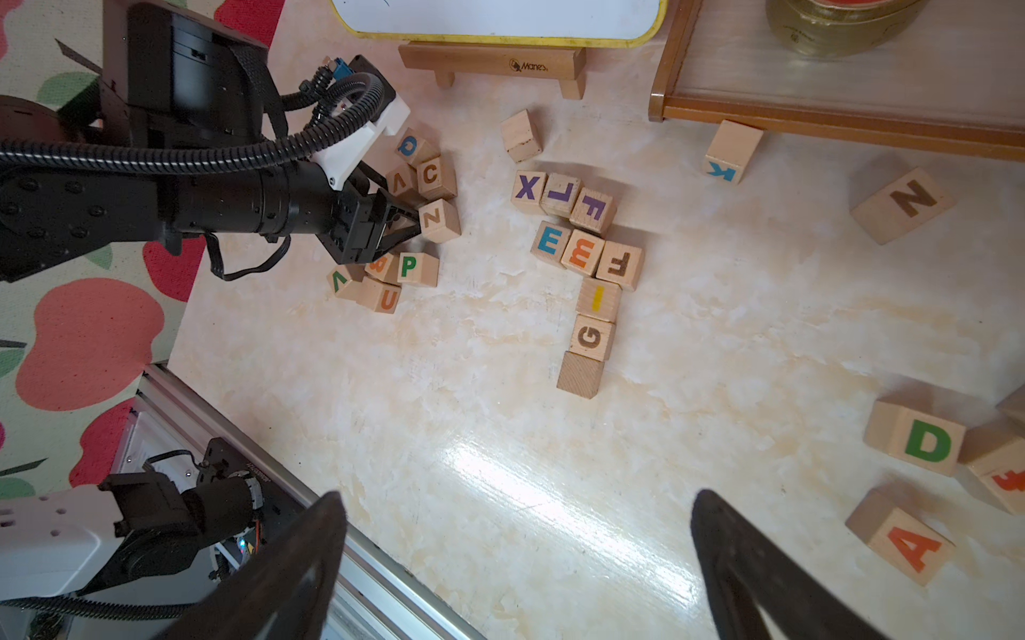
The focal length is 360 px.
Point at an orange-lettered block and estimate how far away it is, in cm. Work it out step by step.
Position in the image: (582, 256)
Edge pixels: (575, 270), (590, 234)
Apparent span = √((590 - 575)² + (270 - 234)²) = 39 px
Actual span ≈ 3.1 cm
Depth = focal length · actual span / apparent span = 360 · 3.1 / 39 = 28.6 cm
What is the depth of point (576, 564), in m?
0.30
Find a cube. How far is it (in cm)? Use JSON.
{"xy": [909, 434], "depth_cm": 21.3}
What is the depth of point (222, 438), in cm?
47.6
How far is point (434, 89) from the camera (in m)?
0.42
